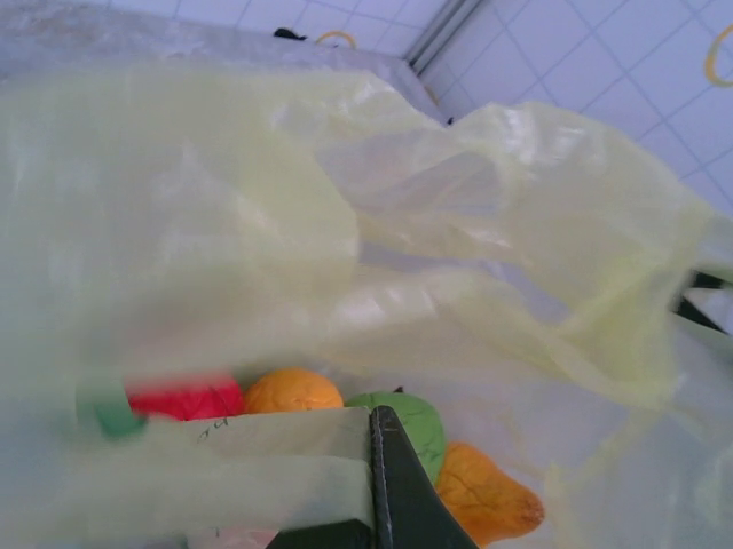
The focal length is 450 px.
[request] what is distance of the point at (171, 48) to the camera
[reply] Approx. 15.5 in.
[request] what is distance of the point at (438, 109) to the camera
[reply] Approx. 28.2 in.
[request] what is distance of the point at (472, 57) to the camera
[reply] Approx. 26.2 in.
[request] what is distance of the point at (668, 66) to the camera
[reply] Approx. 20.2 in.
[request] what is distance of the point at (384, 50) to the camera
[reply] Approx. 26.0 in.
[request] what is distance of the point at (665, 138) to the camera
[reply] Approx. 20.8 in.
